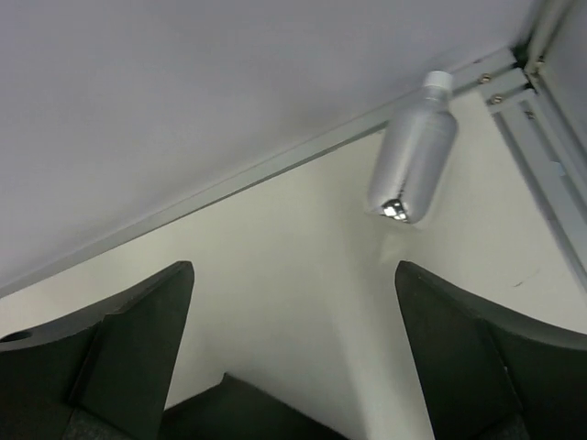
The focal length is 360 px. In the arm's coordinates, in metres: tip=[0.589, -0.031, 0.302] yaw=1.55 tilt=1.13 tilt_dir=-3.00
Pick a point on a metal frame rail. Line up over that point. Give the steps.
Metal frame rail: pixel (541, 156)
Spot straight below the gripper: (379, 293)
Offset right in the image ≈ 0.185 m
Offset up in the image ≈ 0.145 m
Image right, in the arm's axes = (cos(yaw), sin(yaw)) = (cos(1.55), sin(1.55)) = (0.021, 1.000)
Image up, in the arm's axes = (-sin(yaw), cos(yaw)) = (-1.000, 0.021)
Move = offset right × image right + offset up × image up = 0.185 × (0.021, 1.000) + 0.145 × (-1.000, 0.021) = (-0.141, 0.188) m
Target = tip + move = (0.589, -0.031) + (-0.141, 0.188) = (0.448, 0.157) m
Distance to move = √((-0.141)² + 0.188²) = 0.235 m
Lined up before the move (within 0.02 m)? 0.235 ≥ 0.02, so no
